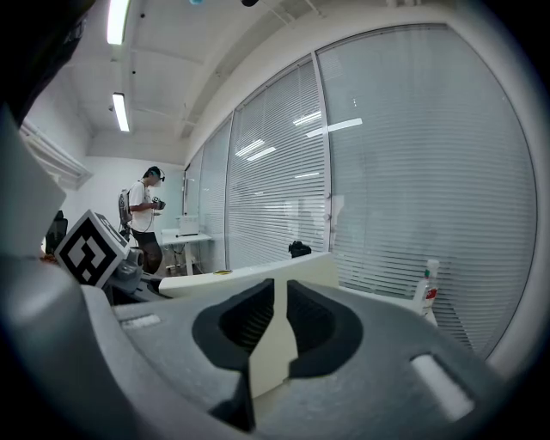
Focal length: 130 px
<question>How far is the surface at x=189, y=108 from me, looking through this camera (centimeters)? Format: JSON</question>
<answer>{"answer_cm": 226.2}</answer>
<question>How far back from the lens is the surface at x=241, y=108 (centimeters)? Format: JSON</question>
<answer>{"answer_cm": 130.1}</answer>
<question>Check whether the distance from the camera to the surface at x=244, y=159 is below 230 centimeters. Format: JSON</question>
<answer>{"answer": true}</answer>
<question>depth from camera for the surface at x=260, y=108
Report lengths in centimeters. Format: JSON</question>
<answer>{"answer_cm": 103.5}</answer>
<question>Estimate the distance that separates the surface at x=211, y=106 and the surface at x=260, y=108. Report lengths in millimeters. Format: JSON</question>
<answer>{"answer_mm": 2042}</answer>
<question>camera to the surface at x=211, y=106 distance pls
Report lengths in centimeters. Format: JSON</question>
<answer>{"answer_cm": 207.0}</answer>
